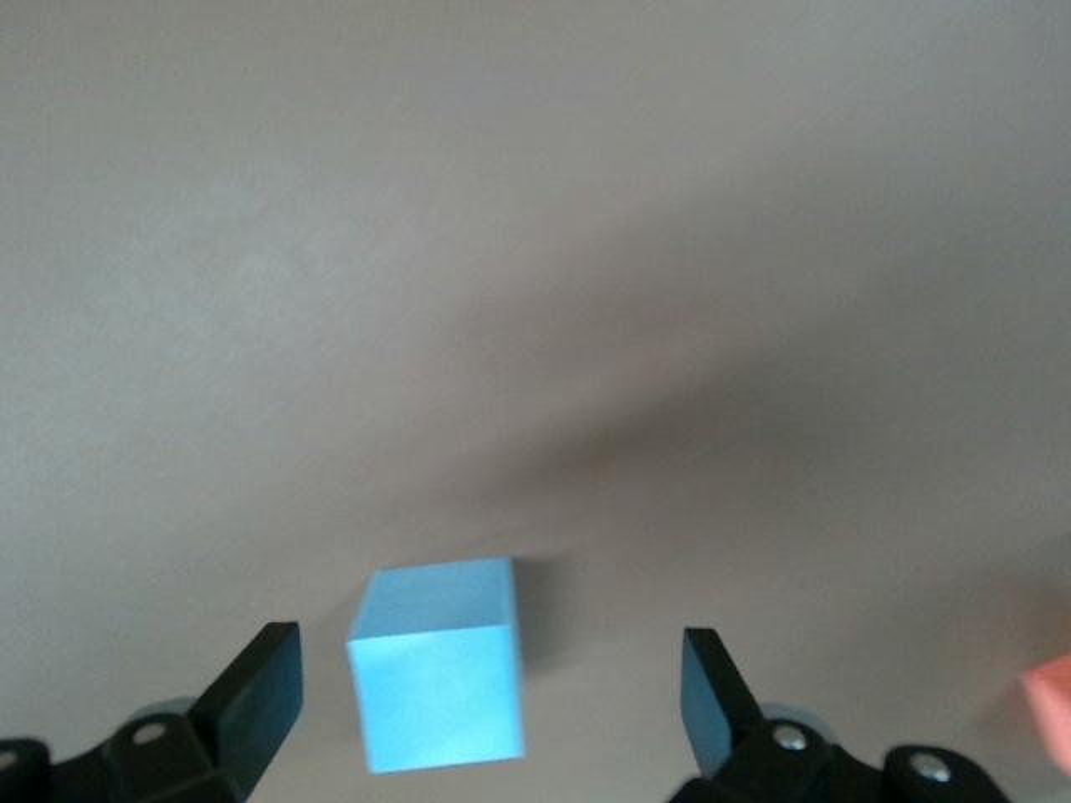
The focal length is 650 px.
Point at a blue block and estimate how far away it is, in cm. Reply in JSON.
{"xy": [432, 644], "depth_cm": 23.9}
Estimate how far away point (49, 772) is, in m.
0.103
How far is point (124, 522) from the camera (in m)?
0.289
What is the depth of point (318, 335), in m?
0.277
